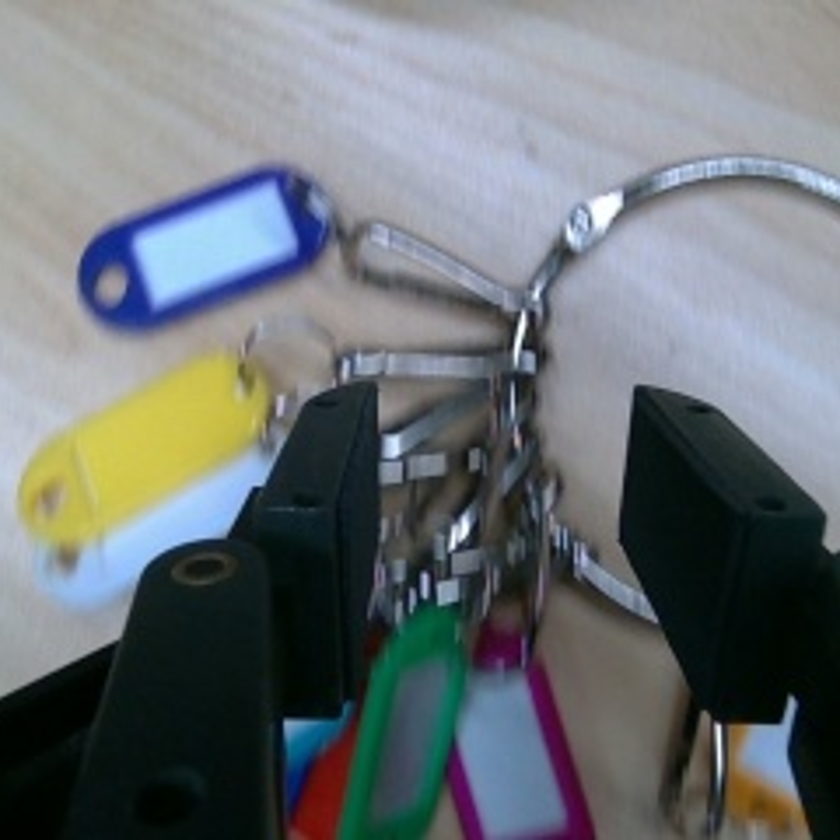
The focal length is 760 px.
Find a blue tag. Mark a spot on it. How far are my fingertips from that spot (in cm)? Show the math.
Where the fingertips would meet: at (499, 464), depth ≈ 11.2 cm
Blue tag: at (232, 236), depth ≈ 13.9 cm
Ahead = object depth − fingertip depth = 13.9 − 11.2 = 2.7 cm
Right of the fingertips ≈ -4.7 cm
Down from the fingertips ≈ -4.0 cm
Distance = √(ahead² + right² + down²) = √(2.7² + (-4.7)² + (-4.0)²) = 6.7 cm
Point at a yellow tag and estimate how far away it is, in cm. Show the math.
Location: (187, 425)
Edge pixels: (22, 518), (261, 379)
Apparent size = √((261 − 22)² + (518 − 379)²) = 276 px
Real size ≈ 4.8 cm
Distance = focal length × real size / apparent size = 760 × 4.8 / 276 = 13.2 cm
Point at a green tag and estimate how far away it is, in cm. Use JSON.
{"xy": [411, 705], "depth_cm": 11.8}
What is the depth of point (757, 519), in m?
0.07
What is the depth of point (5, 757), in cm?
6.2
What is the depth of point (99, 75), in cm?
14.6
